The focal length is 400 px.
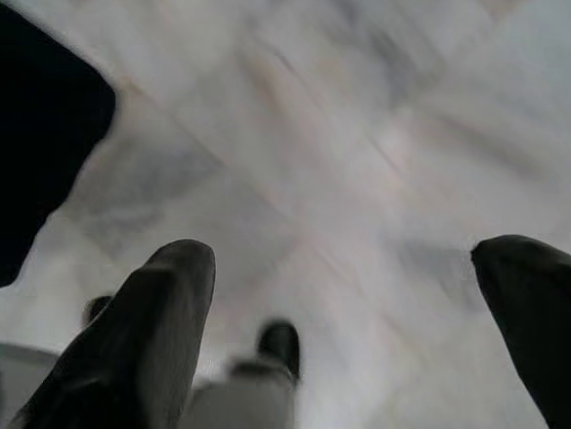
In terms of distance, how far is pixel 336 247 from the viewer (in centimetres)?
62.7

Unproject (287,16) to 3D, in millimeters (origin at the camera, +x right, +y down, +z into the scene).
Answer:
(4, -327, 645)

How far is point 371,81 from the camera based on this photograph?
2.085 ft

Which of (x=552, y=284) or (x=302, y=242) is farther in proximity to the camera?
(x=302, y=242)

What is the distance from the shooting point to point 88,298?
0.646 metres

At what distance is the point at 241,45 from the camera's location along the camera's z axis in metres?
0.653

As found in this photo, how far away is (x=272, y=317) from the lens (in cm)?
63.0

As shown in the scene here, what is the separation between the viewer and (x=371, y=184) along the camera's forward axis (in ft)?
2.072

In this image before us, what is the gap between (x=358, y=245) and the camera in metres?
0.626

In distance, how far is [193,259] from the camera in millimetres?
89

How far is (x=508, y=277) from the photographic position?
0.086 meters

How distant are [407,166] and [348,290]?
0.218 meters

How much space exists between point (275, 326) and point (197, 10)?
55.3cm

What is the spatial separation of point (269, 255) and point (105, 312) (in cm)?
57.2

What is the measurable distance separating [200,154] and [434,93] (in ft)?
1.290

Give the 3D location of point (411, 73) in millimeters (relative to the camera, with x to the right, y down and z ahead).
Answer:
(204, -228, 634)

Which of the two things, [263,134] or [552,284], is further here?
[263,134]

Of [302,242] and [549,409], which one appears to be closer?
[549,409]

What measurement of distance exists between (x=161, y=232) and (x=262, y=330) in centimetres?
22.8

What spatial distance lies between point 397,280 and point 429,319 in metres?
0.078

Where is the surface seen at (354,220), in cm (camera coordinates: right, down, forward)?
(11.0, 1.0, 62.9)
